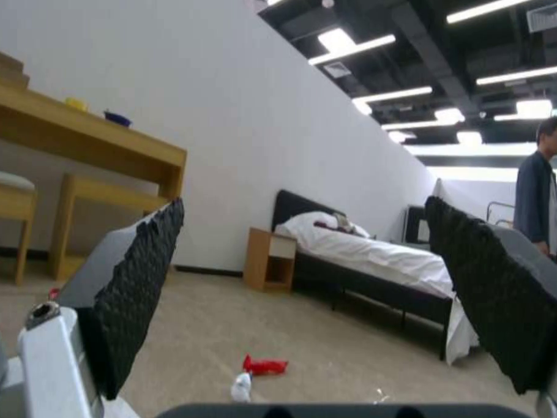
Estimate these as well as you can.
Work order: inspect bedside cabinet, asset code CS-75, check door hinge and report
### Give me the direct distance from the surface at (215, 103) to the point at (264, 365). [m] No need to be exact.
2.1

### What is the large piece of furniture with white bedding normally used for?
Sleeping or resting

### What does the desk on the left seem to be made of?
It seems to be made of light-coloured wood.

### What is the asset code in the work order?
CS-75

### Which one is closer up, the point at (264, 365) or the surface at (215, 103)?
point at (264, 365)

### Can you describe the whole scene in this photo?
A robot gripper with dark, textured fingers looks across a large room set up with bedroom furniture, including a bed, a small wooden cabinet and a wooden desk. A few small items, one of them bright red, lie on the pale floor. A person stands at the right edge under a dark ceiling with bright strip lights.

